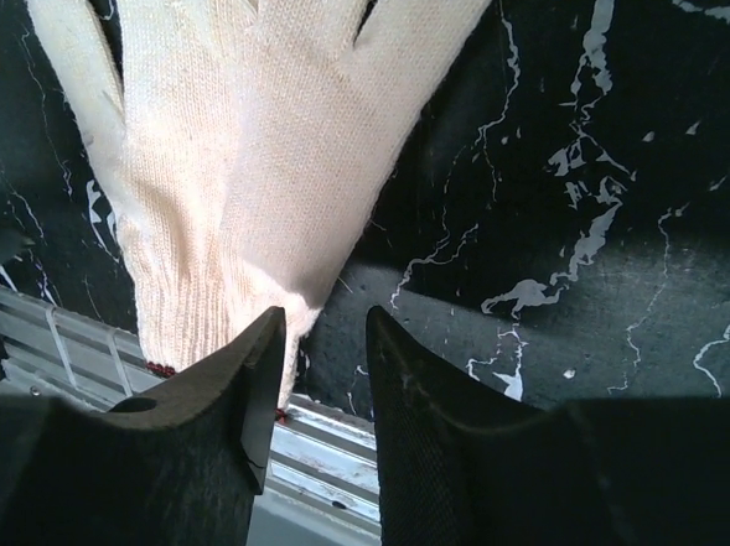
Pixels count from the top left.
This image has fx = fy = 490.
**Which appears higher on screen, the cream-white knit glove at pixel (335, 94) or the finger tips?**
the cream-white knit glove at pixel (335, 94)

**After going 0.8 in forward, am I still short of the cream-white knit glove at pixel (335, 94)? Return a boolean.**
true

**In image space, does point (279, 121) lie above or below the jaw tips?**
above

